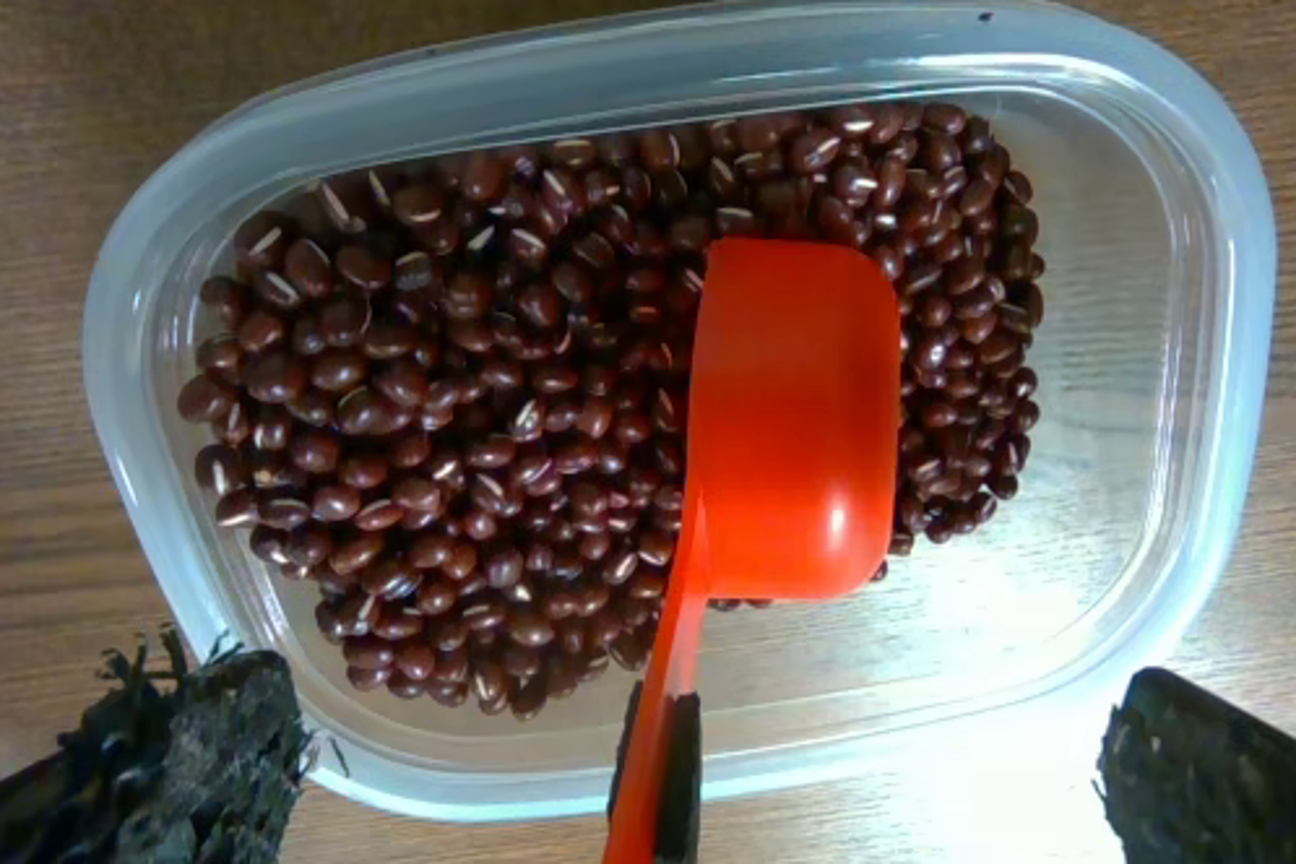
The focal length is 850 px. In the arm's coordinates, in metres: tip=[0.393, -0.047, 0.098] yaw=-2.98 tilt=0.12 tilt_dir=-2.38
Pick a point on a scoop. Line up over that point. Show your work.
Scoop: pixel (789, 485)
Going straight down, the gripper lands at: (695, 555)
Gap right in the picture ≈ 0.013 m
Gap up in the picture ≈ 0.011 m
Picture right, in the arm's axes = (cos(yaw), sin(yaw)) = (cos(-2.98), sin(-2.98)) = (-0.987, -0.161)
Picture up, in the arm's axes = (-sin(yaw), cos(yaw)) = (0.161, -0.987)
Move = gap right · picture right + gap up · picture up = 0.013 · (-0.987, -0.161) + 0.011 · (0.161, -0.987) = (-0.011, -0.013) m
Target = tip + move = (0.393, -0.047) + (-0.011, -0.013) = (0.382, -0.060) m
Length of the move = √((-0.011)² + (-0.013)²) = 0.017 m
Lined up already (within 0.02 m)? 0.017 < 0.02, so yes
